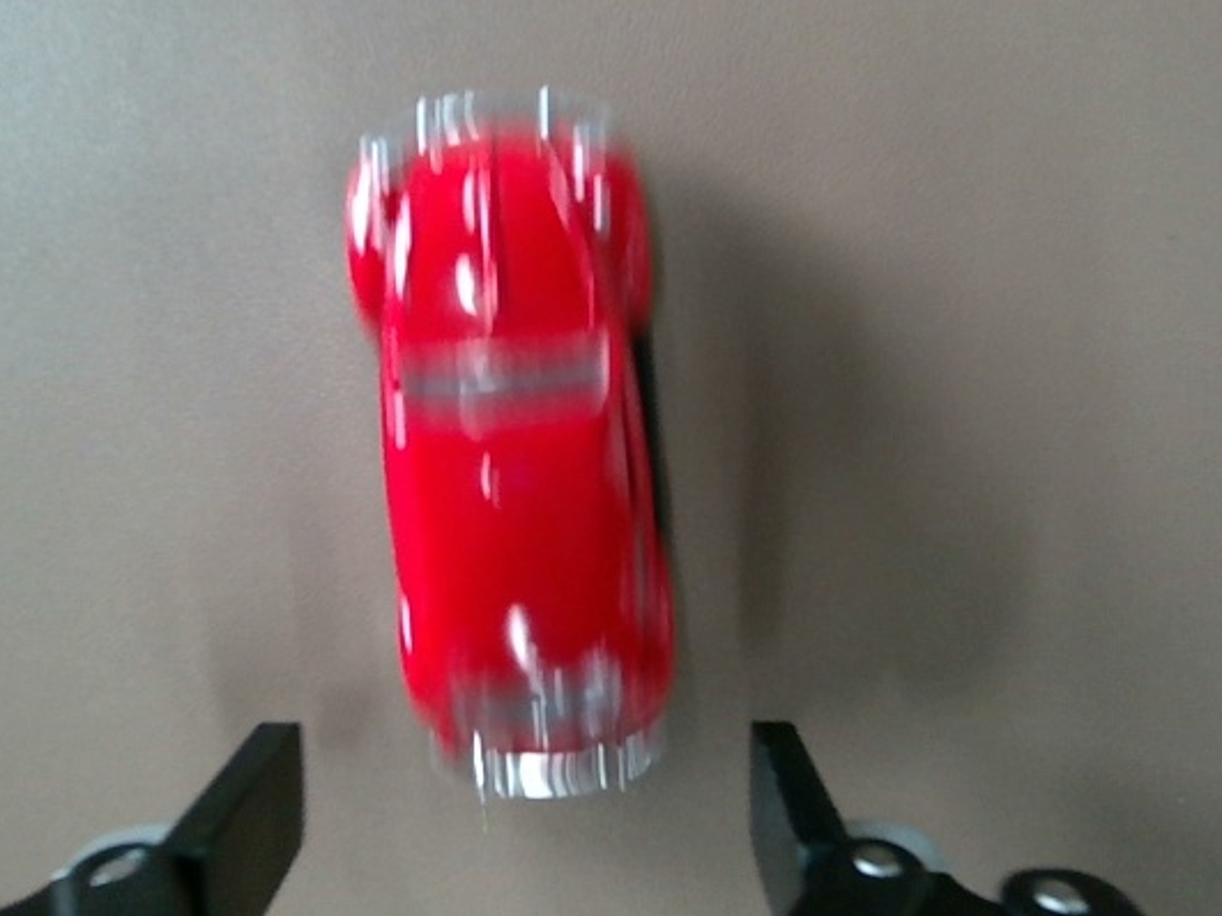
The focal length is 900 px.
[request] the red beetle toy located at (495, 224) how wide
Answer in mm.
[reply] 37 mm
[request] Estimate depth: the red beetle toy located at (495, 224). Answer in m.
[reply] 0.12 m
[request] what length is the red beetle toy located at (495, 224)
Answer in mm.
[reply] 113 mm
